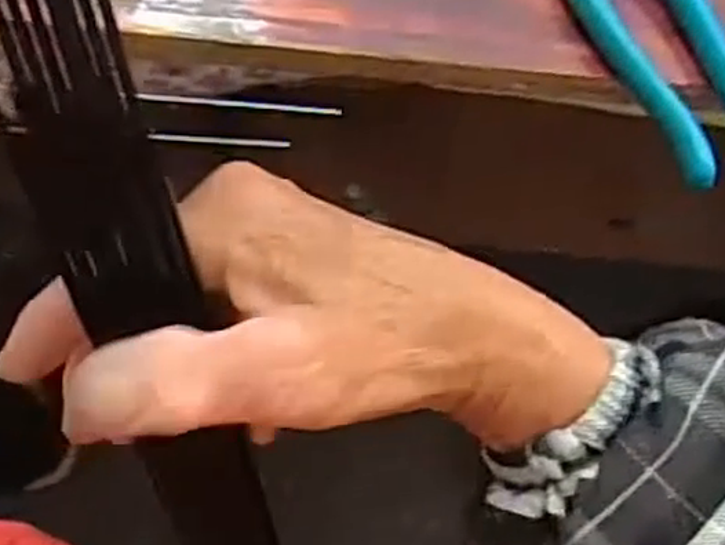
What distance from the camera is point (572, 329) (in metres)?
0.265

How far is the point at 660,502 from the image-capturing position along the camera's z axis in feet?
0.779

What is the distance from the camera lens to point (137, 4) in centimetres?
34.2

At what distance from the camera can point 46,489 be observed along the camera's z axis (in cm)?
60.3

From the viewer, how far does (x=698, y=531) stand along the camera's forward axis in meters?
0.240

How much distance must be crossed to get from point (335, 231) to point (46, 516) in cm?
43.8

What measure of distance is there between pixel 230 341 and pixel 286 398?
20 millimetres

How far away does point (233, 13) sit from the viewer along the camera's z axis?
34.9 cm

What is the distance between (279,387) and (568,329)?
8.7cm

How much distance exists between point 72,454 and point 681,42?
1.445ft

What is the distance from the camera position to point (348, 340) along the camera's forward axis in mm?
235

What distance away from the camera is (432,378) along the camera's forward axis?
246 mm

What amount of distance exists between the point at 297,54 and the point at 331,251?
131mm

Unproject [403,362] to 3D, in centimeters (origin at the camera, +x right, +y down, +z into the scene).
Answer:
(1.0, 2.3, 24.1)

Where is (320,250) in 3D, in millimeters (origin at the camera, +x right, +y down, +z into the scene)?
(-11, -5, 243)

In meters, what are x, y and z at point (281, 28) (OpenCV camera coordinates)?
(-0.029, -0.087, 0.349)

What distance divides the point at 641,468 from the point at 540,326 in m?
0.046

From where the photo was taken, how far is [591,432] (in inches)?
10.00
